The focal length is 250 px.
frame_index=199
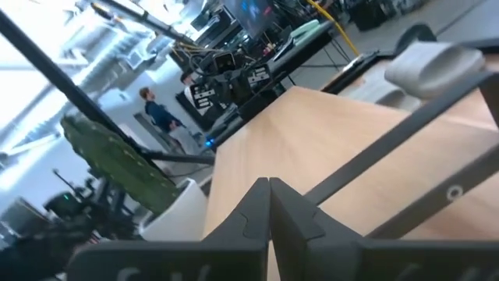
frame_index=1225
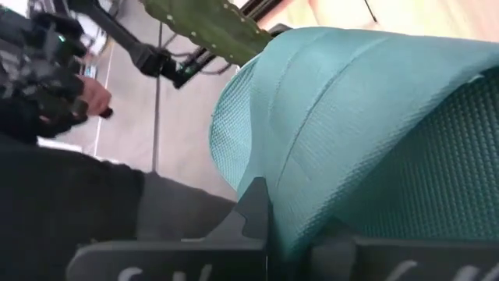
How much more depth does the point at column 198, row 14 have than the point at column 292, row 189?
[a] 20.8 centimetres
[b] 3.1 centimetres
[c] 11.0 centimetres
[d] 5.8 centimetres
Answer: a
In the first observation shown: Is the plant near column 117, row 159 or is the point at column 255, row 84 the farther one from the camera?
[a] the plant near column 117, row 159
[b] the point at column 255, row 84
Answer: b
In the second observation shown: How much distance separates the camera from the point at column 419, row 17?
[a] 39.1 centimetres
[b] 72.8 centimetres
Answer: a
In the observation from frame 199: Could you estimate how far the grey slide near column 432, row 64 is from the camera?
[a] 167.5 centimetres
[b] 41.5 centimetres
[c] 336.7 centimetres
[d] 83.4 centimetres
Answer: b
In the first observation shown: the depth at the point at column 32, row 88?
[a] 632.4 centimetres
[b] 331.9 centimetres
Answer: b
